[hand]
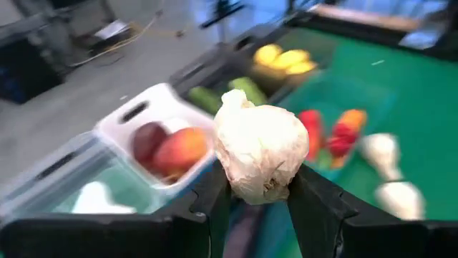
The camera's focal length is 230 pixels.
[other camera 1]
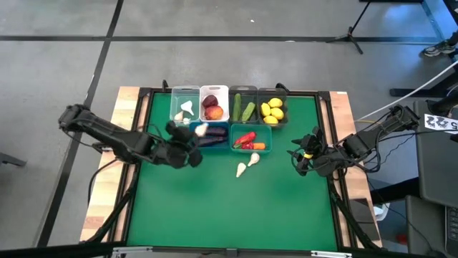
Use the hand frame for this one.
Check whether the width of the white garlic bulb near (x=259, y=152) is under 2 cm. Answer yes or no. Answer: no
